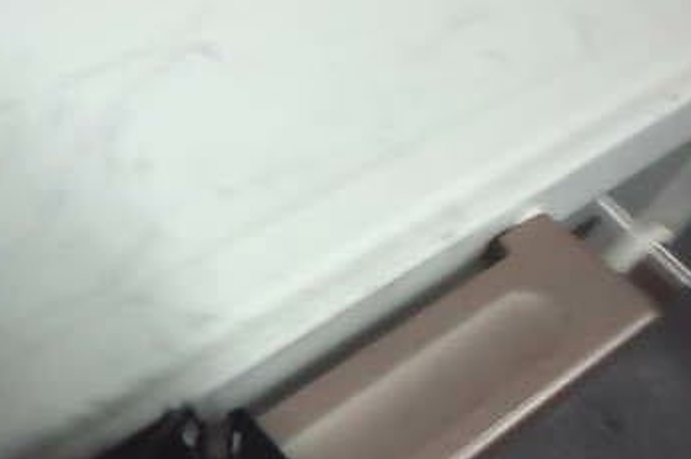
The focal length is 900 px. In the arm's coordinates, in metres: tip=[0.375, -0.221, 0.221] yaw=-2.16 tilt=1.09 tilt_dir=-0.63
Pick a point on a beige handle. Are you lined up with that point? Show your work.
Beige handle: at (398, 416)
Where the gripper would land if lowered straight down: (216, 405)
Offset right in the image ≈ 0.026 m
Offset up in the image ≈ -0.002 m
Image right, in the arm's axes = (cos(yaw), sin(yaw)) = (cos(-2.16), sin(-2.16)) = (-0.556, -0.831)
Image up, in the arm's axes = (-sin(yaw), cos(yaw)) = (0.831, -0.556)
Move = offset right · image right + offset up · image up = 0.026 · (-0.556, -0.831) + (-0.002) · (0.831, -0.556) = (-0.016, -0.020) m
Target = tip + move = (0.375, -0.221) + (-0.016, -0.020) = (0.359, -0.241) m
Length of the move = √((-0.016)² + (-0.020)²) = 0.026 m
Lined up (within 0.02 m)? 0.026 ≥ 0.02, so no
